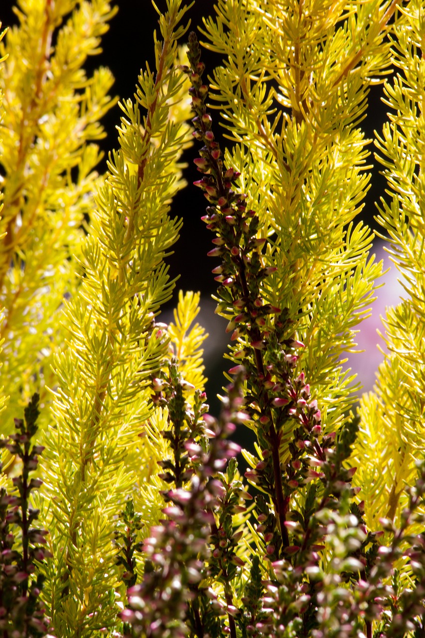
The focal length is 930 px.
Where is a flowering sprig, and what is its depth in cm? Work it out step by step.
Position in the image: (252, 312)
Opposite edges: (191, 32), (287, 546)
Span in the image = sqrt((287 - 191)**2 + (546 - 32)**2) = 523 px
Physical span ~ 16.0 cm
Distance from the camera = focal length * physical span / span in the image = 930 * 16.0 / 523 = 28.5 cm
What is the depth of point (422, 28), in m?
0.314
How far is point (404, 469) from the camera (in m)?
0.344
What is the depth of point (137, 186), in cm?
31.3
